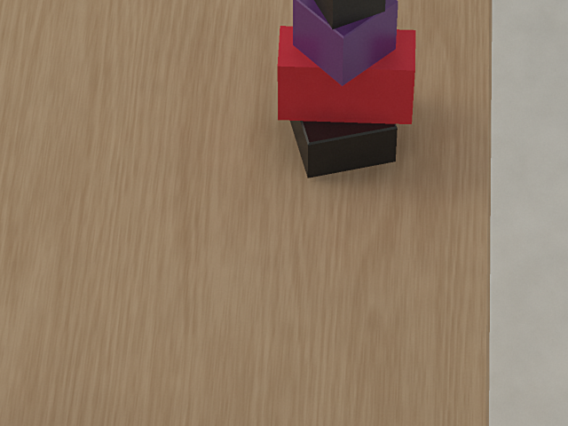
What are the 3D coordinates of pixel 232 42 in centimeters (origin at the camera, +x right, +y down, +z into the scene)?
(-3.3, -11.1, 147.8)

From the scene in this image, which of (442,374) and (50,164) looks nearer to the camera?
(442,374)

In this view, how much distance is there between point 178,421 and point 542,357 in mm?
986

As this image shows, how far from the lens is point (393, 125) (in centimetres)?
139.0

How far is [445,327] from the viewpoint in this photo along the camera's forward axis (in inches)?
52.80

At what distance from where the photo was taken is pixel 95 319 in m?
1.346

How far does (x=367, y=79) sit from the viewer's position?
1.359 meters

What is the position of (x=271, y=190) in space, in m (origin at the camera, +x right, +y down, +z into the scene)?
(-0.008, -0.014, 1.404)

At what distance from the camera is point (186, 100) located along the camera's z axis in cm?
144.8

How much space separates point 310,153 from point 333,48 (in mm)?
89

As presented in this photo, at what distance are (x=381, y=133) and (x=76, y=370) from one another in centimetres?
23.7

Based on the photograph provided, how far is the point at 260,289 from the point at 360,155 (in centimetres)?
11.1

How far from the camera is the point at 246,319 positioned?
134.5 cm

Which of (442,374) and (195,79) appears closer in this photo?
(442,374)

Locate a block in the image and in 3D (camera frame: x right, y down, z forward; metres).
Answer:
(352, 99), at (0.041, -0.068, 1.374)

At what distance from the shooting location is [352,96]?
1.372 metres

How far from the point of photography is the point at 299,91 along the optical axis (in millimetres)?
1371
